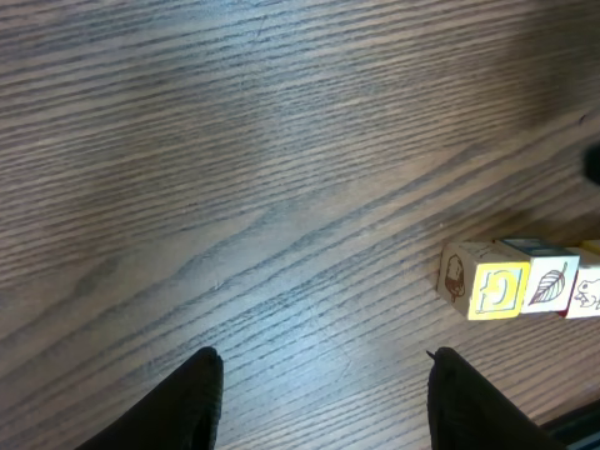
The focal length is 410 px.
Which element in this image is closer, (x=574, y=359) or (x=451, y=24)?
(x=451, y=24)

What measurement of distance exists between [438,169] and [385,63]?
57 mm

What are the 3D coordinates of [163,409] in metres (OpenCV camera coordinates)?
(-0.023, 0.032, 0.070)

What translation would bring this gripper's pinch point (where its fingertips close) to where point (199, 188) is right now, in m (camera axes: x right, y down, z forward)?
(-0.047, -0.050, 0.084)

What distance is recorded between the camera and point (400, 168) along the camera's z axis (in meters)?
0.194

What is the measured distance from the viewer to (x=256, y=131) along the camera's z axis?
0.176 m

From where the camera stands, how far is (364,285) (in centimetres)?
20.9

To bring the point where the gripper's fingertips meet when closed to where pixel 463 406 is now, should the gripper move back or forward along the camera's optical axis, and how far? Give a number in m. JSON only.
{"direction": "back", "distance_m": 0.025}

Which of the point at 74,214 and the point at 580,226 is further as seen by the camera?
the point at 580,226

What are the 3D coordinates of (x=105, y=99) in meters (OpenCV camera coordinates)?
(-0.076, -0.049, 0.162)

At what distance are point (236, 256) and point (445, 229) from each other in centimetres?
10.7

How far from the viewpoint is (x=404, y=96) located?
0.604ft

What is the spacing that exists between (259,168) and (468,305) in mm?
118

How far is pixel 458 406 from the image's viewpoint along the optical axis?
73 mm

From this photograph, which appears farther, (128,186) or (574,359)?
(574,359)

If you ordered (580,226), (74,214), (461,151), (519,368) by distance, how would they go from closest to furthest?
(74,214)
(461,151)
(580,226)
(519,368)

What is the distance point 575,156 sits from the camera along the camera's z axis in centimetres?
21.2

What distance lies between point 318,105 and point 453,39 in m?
0.070

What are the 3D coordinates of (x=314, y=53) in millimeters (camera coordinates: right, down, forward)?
(6, -73, 171)

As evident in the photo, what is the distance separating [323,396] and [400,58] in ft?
0.586

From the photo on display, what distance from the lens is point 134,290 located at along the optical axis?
0.186 m

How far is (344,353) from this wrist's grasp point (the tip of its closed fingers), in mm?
130

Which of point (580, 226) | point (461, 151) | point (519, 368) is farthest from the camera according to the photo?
point (519, 368)

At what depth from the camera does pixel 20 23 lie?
15.0cm

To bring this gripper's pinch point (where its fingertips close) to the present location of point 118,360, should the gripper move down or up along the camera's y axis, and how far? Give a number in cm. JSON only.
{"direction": "down", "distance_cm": 3.0}

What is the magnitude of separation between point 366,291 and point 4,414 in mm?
179

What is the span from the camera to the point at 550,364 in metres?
0.253
